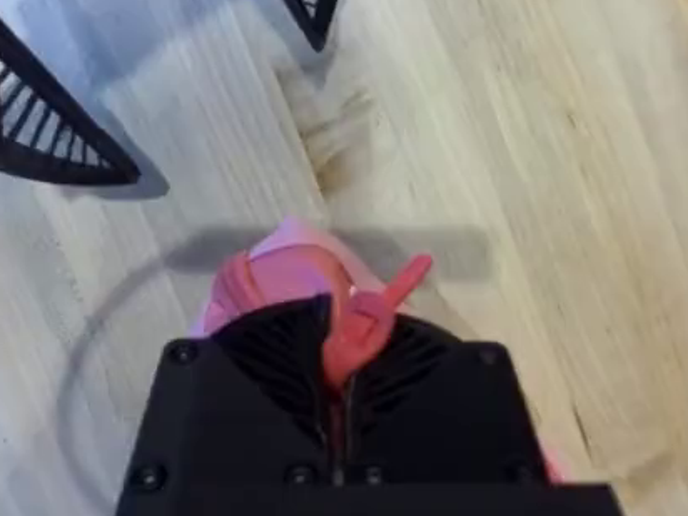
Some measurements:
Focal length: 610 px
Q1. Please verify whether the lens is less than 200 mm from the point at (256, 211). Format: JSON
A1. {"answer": false}

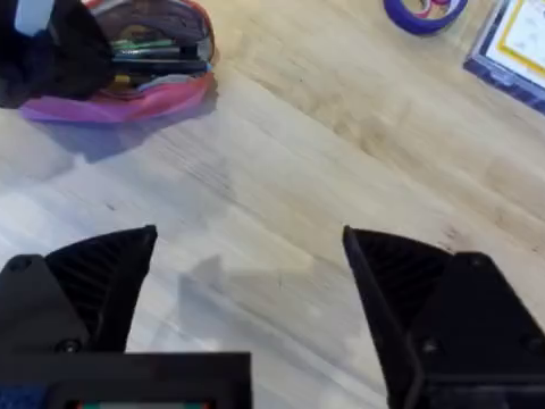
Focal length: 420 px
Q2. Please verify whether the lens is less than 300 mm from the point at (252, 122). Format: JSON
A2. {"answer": false}

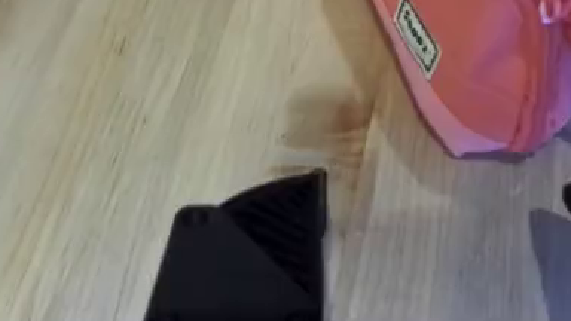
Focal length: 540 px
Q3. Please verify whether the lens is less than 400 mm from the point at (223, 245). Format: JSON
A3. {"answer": true}

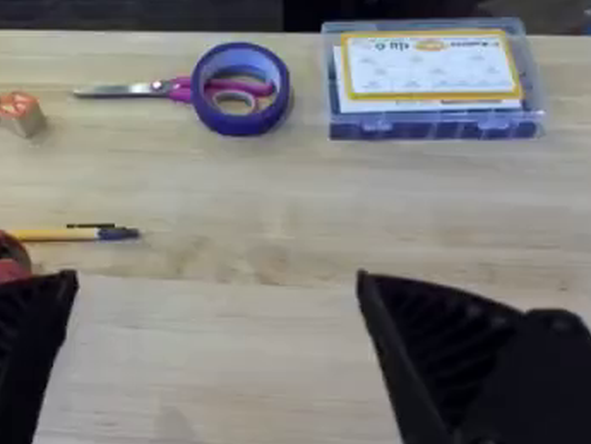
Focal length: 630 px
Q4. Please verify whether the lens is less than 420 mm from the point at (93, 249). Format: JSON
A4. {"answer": false}

